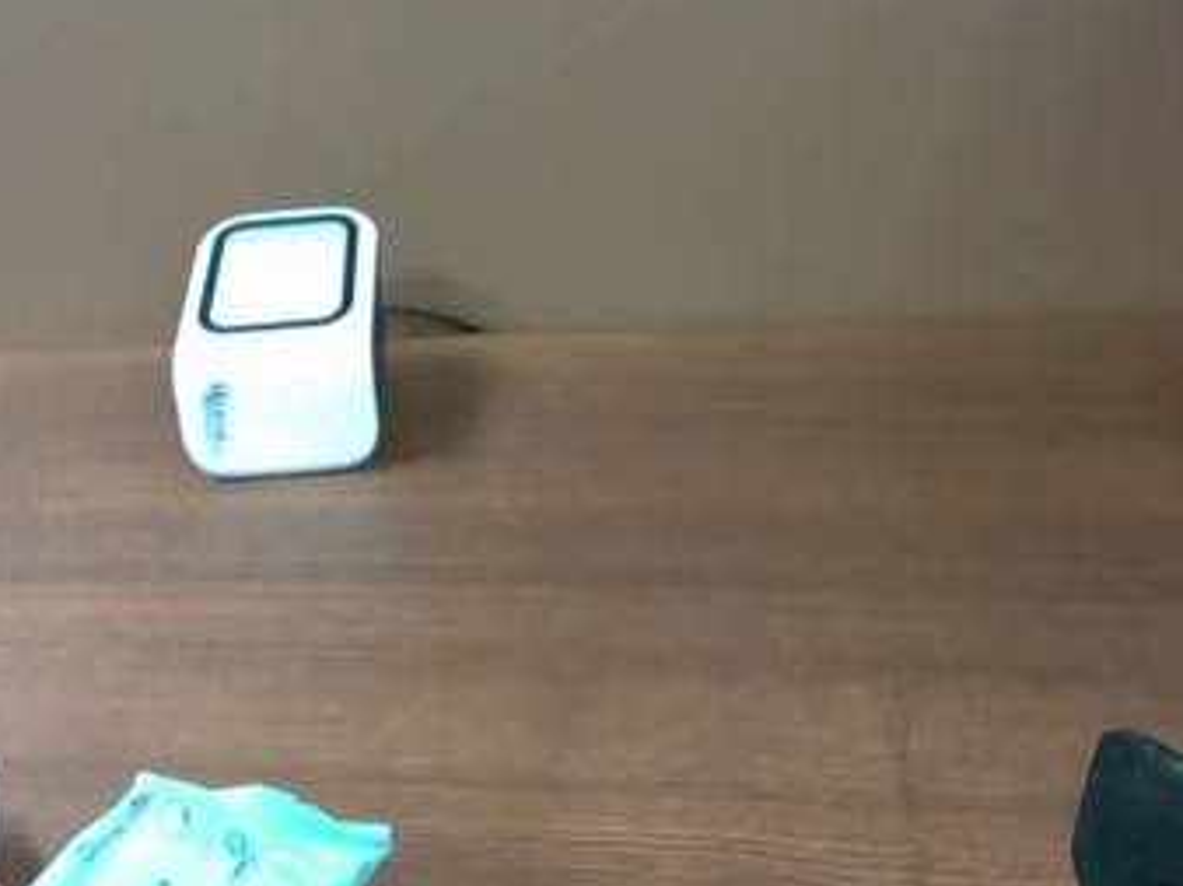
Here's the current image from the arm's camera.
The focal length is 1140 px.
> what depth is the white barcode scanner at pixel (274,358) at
From the lens, the white barcode scanner at pixel (274,358) is about 501 mm away.
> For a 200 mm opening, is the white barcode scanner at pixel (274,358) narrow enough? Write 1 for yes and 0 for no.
1
